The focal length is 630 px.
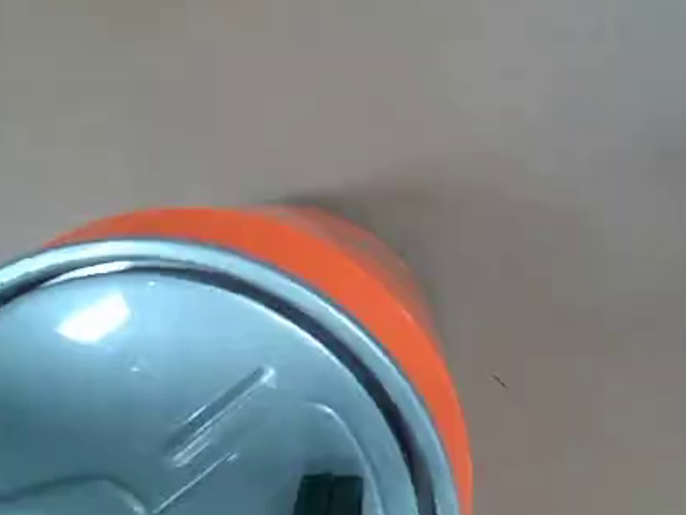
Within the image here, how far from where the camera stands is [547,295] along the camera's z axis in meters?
0.354

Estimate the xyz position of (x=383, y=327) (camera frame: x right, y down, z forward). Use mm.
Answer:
(10, 18, 162)

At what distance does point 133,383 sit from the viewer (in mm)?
155

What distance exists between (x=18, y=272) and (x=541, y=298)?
27.9 cm

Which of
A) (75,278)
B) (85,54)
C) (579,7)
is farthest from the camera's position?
(85,54)

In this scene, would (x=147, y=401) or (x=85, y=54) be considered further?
(x=85, y=54)

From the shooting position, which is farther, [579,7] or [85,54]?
[85,54]

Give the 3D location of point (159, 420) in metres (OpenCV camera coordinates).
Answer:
(-0.045, 0.040, 0.155)

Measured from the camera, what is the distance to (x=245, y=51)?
361mm

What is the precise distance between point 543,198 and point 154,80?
23.0 cm

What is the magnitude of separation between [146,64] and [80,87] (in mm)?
41

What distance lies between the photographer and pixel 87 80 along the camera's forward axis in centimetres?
37.1

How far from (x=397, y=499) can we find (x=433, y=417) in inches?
0.86

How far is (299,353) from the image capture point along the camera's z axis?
5.97 inches

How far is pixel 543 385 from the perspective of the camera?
14.11 inches

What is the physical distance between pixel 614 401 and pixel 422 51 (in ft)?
0.745

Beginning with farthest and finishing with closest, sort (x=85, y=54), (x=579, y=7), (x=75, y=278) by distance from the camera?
(x=85, y=54) > (x=579, y=7) > (x=75, y=278)

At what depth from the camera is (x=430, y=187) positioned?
357 millimetres

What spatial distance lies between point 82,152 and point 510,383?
0.924ft

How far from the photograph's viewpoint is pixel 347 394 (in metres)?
0.152

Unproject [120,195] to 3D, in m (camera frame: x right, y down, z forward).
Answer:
(-0.129, -0.036, 0.374)

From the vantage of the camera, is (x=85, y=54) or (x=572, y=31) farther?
(x=85, y=54)

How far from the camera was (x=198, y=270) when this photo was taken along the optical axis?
0.149m
